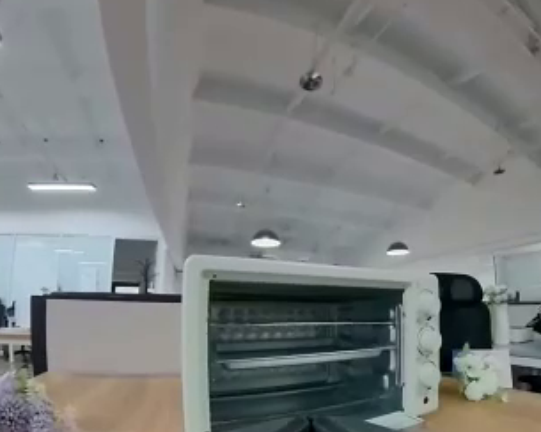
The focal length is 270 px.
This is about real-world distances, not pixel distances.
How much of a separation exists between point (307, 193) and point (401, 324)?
549.1 centimetres

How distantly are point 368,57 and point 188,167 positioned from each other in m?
3.406

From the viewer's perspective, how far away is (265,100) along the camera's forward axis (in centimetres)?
374.4

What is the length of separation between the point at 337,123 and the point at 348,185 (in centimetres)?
174.6

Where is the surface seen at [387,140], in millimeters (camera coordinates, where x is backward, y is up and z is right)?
(-4230, 1305, 1862)

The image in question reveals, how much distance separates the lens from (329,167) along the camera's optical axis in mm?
5341

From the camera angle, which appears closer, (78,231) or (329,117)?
(329,117)

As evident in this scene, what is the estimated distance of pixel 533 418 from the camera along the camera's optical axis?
24.8 cm

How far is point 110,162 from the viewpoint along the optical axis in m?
4.857

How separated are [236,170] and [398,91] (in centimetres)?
299.7

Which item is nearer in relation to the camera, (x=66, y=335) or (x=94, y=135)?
(x=66, y=335)

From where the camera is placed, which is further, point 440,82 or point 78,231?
point 78,231

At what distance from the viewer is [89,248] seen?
471.7 cm

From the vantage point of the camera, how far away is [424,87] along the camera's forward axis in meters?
2.826

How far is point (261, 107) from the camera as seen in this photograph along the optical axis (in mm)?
3719

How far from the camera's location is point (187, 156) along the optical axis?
4.635m

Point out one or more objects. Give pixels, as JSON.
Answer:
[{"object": "oven", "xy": [305, 349]}]

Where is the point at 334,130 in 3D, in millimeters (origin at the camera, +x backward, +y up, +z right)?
(-3980, 1300, 911)
